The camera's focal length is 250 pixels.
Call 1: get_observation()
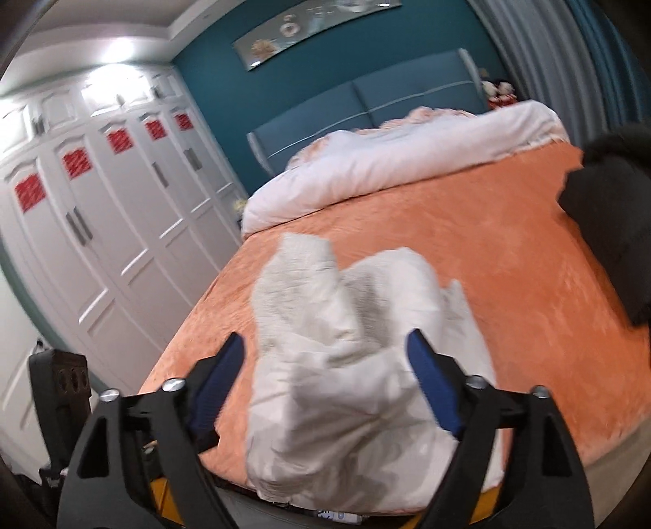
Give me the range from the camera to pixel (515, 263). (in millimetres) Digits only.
387
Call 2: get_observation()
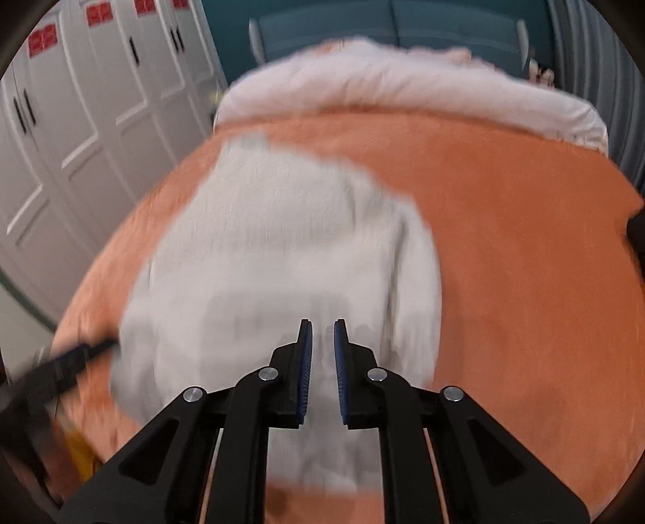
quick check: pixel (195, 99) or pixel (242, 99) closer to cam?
pixel (242, 99)
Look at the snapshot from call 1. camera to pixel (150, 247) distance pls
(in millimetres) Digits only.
1372
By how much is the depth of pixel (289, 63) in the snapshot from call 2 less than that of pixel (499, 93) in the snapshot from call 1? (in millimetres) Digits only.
523
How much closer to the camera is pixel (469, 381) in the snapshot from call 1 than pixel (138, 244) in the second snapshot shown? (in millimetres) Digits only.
367
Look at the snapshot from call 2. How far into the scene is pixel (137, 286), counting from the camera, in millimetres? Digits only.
180
